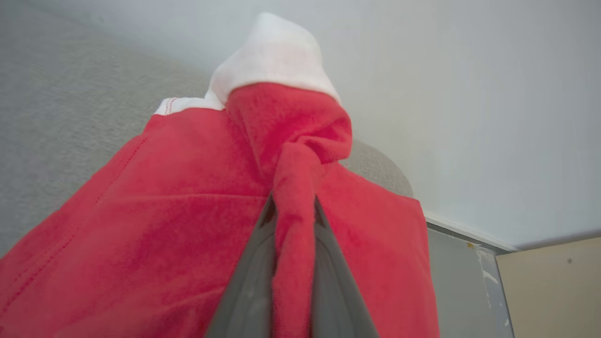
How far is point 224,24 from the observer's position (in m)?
0.308

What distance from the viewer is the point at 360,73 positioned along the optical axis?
1.132 ft

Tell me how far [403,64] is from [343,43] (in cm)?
9.1

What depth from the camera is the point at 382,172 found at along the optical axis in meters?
0.310

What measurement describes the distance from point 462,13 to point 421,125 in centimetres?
17.3

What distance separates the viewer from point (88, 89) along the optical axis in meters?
0.185

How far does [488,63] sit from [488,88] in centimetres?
4.3

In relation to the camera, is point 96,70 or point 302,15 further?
point 302,15

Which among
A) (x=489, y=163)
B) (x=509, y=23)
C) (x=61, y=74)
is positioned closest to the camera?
(x=61, y=74)

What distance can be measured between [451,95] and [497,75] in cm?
6.1

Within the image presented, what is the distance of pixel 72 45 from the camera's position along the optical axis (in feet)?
0.657

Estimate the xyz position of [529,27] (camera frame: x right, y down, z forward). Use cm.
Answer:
(28.2, -19.7, 26.5)

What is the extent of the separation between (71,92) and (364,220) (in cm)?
27.2

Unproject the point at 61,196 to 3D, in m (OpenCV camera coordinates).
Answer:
(-0.156, 0.006, 0.143)

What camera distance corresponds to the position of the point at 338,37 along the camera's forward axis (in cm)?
30.7

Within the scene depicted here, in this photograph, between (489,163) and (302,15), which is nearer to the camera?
(302,15)

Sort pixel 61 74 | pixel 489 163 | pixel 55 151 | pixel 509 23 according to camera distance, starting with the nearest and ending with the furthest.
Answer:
pixel 55 151 → pixel 61 74 → pixel 509 23 → pixel 489 163

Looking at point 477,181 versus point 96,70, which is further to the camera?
point 477,181

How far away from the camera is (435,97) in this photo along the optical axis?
36.0cm

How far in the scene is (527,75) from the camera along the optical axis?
1.025ft

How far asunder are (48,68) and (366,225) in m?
0.306

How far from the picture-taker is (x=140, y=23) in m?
0.318

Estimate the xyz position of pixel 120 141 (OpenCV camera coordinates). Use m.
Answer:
(-0.142, -0.036, 0.177)
